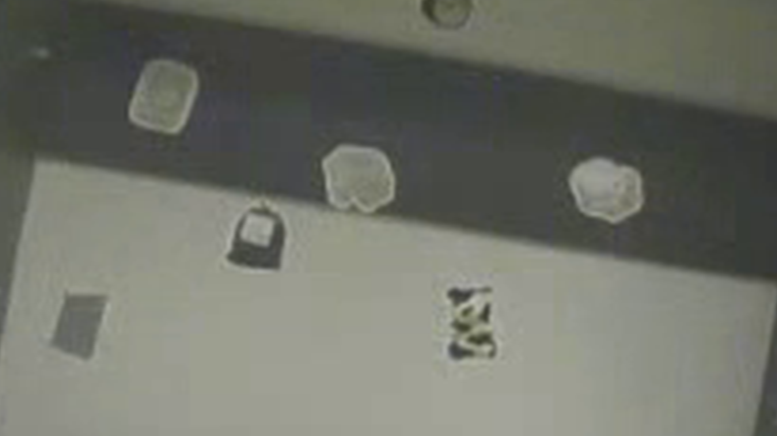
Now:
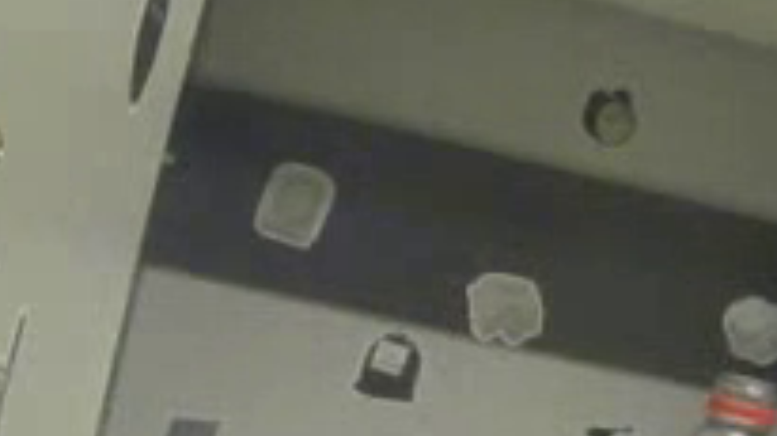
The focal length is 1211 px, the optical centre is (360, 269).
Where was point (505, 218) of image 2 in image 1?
[359, 98]
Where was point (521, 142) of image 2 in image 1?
[368, 30]
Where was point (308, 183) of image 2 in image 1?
[175, 77]
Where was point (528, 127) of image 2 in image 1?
[372, 16]
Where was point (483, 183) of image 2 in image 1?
[335, 69]
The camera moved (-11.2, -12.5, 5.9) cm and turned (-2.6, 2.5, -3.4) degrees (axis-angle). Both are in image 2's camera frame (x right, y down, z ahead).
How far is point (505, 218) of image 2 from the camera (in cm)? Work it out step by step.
Same point in image 1: (359, 98)
Lens distortion: too large to triangulate
Depth by eye ≈ 69.5 cm
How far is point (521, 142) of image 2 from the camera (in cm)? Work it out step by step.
Same point in image 1: (368, 30)
Lens distortion: too large to triangulate
Depth by eye ≈ 69.5 cm
